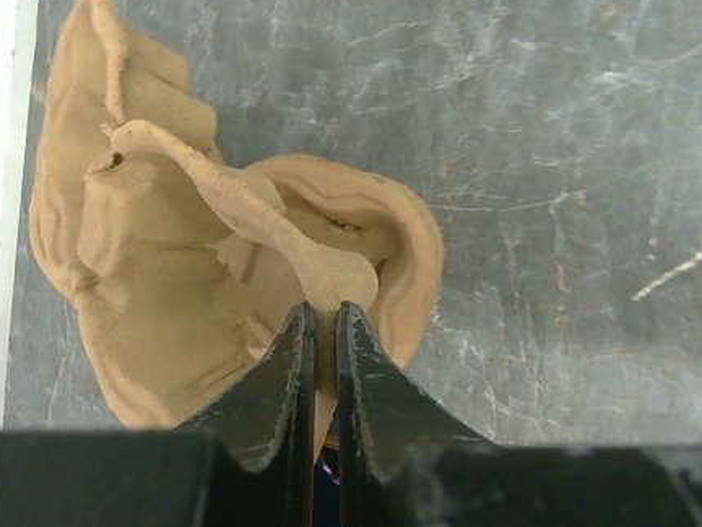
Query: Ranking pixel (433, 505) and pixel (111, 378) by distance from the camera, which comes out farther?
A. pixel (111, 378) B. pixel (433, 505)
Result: A. pixel (111, 378)
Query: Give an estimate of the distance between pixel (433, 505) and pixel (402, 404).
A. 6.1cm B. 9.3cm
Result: A. 6.1cm
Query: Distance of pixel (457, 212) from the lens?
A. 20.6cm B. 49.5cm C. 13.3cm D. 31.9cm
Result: D. 31.9cm
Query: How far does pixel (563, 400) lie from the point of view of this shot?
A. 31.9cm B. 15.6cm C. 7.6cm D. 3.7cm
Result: A. 31.9cm
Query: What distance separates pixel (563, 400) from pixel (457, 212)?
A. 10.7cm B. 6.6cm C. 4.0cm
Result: A. 10.7cm
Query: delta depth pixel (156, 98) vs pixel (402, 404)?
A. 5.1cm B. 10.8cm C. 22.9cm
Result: B. 10.8cm
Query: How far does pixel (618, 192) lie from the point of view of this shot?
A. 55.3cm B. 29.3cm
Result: B. 29.3cm
